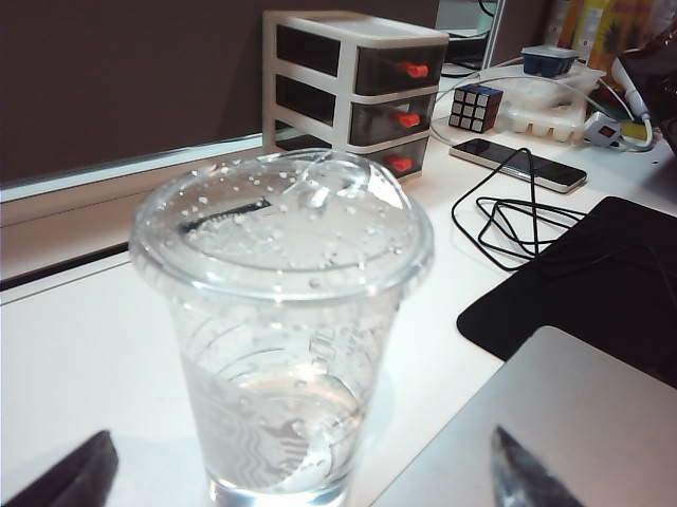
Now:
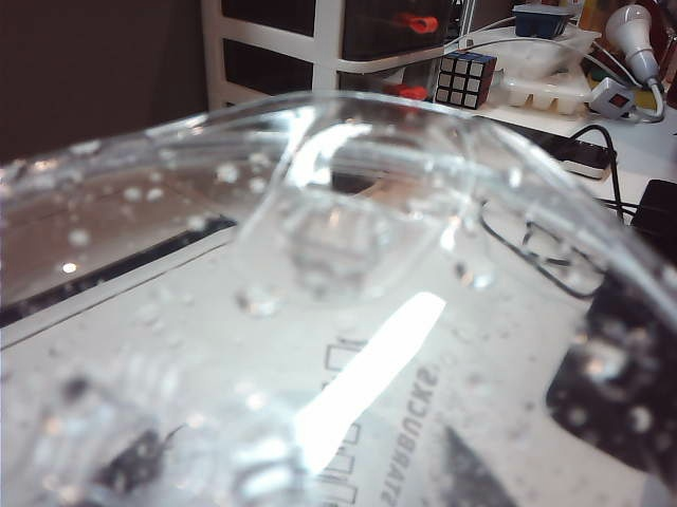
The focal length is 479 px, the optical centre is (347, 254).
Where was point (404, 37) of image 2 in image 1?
[403, 79]
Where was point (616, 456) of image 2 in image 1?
[492, 354]
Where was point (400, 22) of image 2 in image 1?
[400, 69]
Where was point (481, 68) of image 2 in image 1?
[487, 99]
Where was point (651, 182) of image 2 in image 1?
[606, 198]
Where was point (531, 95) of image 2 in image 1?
[531, 124]
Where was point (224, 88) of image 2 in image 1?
[275, 109]
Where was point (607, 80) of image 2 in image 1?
[598, 114]
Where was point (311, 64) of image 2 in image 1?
[334, 96]
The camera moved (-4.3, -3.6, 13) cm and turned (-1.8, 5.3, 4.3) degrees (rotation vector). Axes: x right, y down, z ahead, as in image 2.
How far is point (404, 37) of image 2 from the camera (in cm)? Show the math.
In image 1: (403, 79)
Lens distortion: small
With the camera's turn undone = (403, 79) rotated by (1.8, -5.3, -4.3) degrees = (345, 61)
Shift in x = 345 − 404 = -59 px
Pixels from centre = 345 − 347 = -2 px
Depth = (focal length × move right − pixels from centre × move ahead) / shift = (479 × (-4.3) − (-2) × 13) / (-59) = (-2059.7 − (-26)) / (-59) = -2033.7 / (-59) = 34.5 cm
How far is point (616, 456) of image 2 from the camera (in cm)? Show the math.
In image 1: (492, 354)
Lens distortion: small
With the camera's turn undone = (492, 354) rotated by (1.8, -5.3, -4.3) degrees = (450, 327)
Shift in x = 450 − 616 = -166 px
Pixels from centre = 450 − 347 = 103 px
Depth = (focal length × move right − pixels from centre × move ahead) / shift = (479 × (-4.3) − 103 × 13) / (-166) = (-2059.7 − 1339) / (-166) = -3398.7 / (-166) = 20.5 cm
